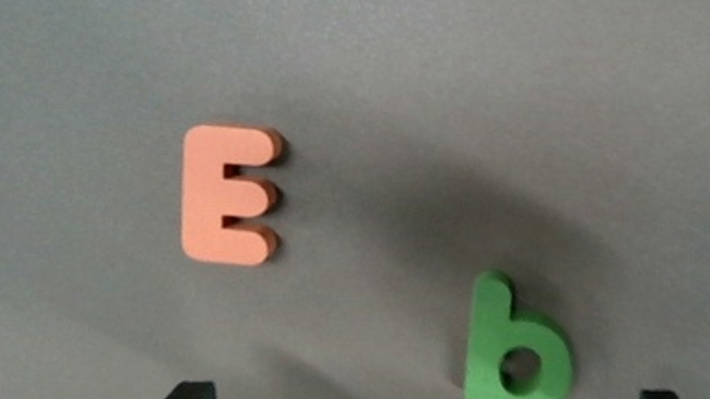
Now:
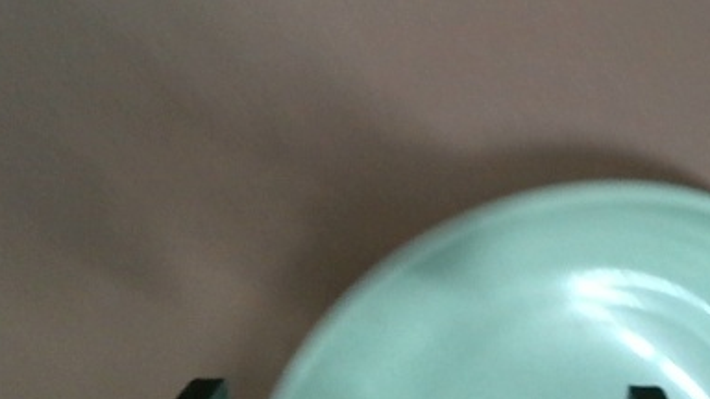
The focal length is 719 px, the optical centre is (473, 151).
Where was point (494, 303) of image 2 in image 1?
out of view
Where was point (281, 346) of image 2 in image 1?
out of view
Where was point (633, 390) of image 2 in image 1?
on the gripper
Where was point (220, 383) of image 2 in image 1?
on the gripper
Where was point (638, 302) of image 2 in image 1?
out of view
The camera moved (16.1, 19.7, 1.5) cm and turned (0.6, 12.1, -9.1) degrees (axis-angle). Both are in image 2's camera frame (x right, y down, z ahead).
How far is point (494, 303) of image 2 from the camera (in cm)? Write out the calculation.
Same point in image 1: out of view, so can't triangulate
Depth by eye ≈ 21.5 cm
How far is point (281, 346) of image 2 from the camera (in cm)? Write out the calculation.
Same point in image 1: out of view, so can't triangulate
Depth by eye ≈ 21.4 cm
